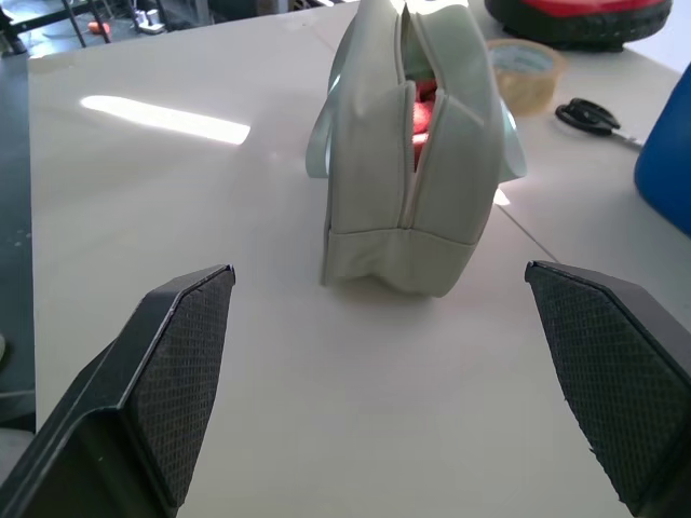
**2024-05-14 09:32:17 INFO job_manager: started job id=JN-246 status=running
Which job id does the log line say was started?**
The log line says job JN-246 was started.

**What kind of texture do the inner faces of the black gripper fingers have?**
A fine grid-like texture

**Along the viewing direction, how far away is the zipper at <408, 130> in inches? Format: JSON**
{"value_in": 9.0}

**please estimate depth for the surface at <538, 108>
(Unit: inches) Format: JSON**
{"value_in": 19.4}

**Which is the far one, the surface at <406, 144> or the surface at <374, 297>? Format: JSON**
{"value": "surface at <374, 297>"}

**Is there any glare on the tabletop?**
Yes, a bright streak of light reflects off the left side of the table.

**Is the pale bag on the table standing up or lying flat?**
The bag is standing upright on the table.

